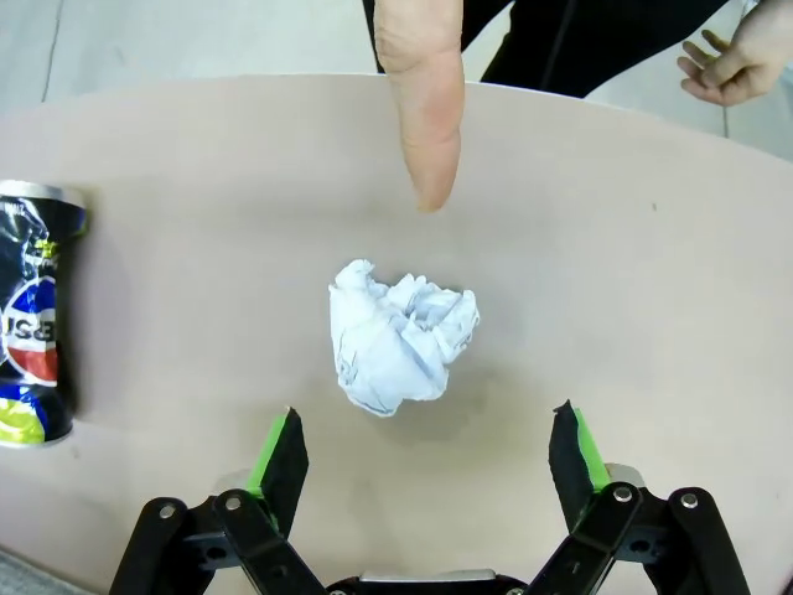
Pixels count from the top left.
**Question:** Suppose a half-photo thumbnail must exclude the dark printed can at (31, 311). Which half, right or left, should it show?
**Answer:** Right.

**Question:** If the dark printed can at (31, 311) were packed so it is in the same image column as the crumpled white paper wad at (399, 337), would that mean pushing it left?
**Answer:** No.

